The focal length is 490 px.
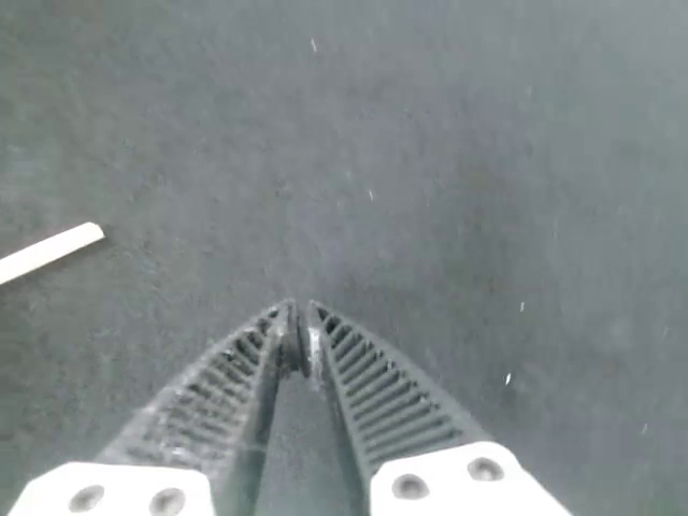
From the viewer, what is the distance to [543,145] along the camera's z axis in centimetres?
20.8

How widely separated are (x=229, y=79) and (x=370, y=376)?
0.437 feet

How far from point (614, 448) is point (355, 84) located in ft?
0.549

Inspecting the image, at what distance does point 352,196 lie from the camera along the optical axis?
0.181 meters

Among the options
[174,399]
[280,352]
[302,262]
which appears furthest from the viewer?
[302,262]

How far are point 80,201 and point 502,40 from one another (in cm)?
18.7

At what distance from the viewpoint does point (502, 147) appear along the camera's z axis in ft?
0.665

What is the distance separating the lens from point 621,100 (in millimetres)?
225

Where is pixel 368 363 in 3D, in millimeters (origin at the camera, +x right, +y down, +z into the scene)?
(7, 24, 106)

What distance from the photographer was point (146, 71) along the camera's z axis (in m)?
0.180

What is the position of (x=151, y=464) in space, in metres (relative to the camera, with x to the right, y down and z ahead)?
(-0.030, 0.035, 0.080)

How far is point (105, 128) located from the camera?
0.556 ft

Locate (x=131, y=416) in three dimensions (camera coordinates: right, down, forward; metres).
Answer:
(-0.061, 0.048, 0.144)

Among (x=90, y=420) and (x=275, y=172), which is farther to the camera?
(x=275, y=172)

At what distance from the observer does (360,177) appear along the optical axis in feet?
0.605

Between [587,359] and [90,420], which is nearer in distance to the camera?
[90,420]

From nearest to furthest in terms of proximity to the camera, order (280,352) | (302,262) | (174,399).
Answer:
(174,399) → (280,352) → (302,262)

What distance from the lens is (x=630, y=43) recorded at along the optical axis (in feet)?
0.784

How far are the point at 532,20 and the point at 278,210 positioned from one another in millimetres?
156

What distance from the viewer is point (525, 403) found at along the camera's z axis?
17.3 centimetres

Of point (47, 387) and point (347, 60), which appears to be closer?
point (47, 387)

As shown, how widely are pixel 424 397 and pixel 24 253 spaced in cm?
12.9

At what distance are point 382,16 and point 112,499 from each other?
0.203m
